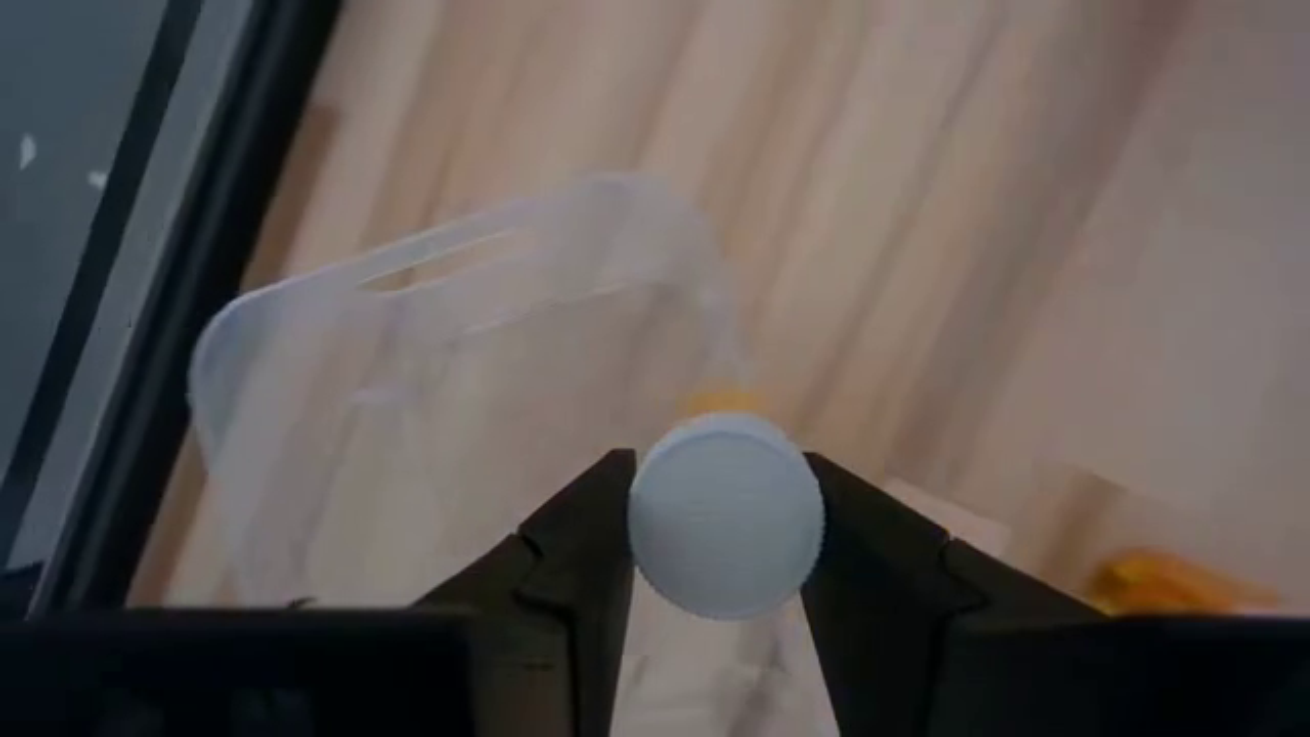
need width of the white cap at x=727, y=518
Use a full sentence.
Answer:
The true width of the white cap at x=727, y=518 is 1.0 inches.
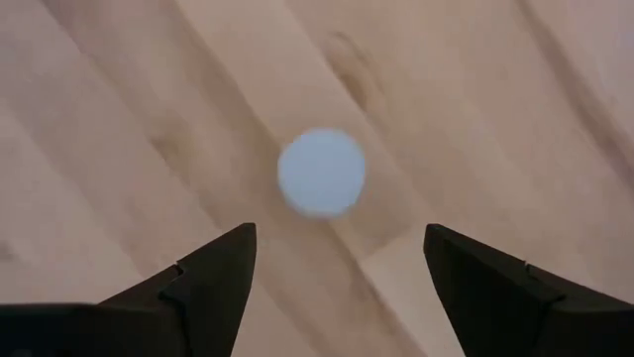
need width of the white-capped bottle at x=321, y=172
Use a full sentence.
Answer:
The true width of the white-capped bottle at x=321, y=172 is 1.0 inches.
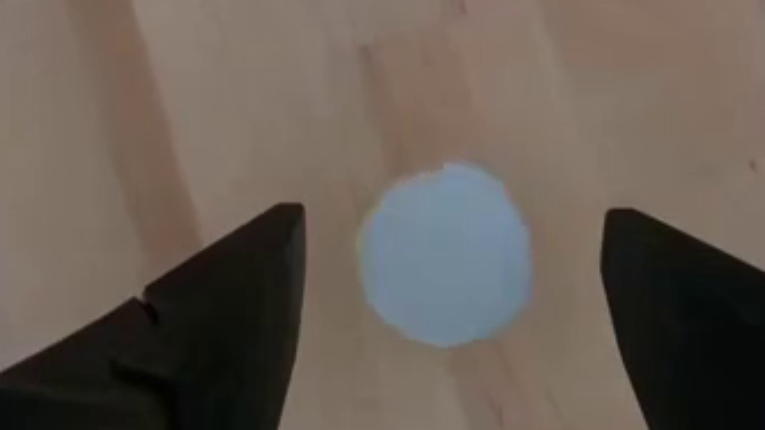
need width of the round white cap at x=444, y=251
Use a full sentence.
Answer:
The true width of the round white cap at x=444, y=251 is 1.1 inches.
